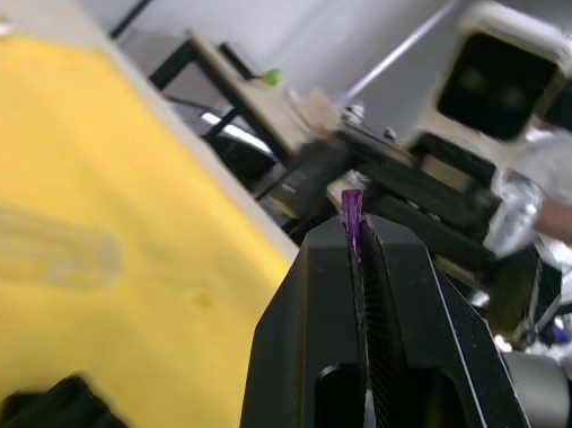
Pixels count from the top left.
Which is the more faraway one, the surface at x=495, y=201 or the purple fuse at x=352, y=211?
A) the purple fuse at x=352, y=211
B) the surface at x=495, y=201
B
Depth of the surface at x=454, y=281 from the viewer?
A) 79 mm
B) 52 mm
C) 121 mm
D) 186 mm
D
Distance from the purple fuse at x=352, y=211 to the surface at x=243, y=207?
A) 299 mm
B) 596 mm
B
What distance separates the surface at x=553, y=401 from the camera?
A) 637 mm
B) 1224 mm
C) 332 mm
C
What's the range from the camera to the surface at x=428, y=193?
A) 440 mm
B) 187 mm
C) 287 mm
D) 122 mm
B
Please compare the surface at x=404, y=329 and the surface at x=94, y=52 and say which is nearer to the camera.
A) the surface at x=94, y=52
B) the surface at x=404, y=329
B
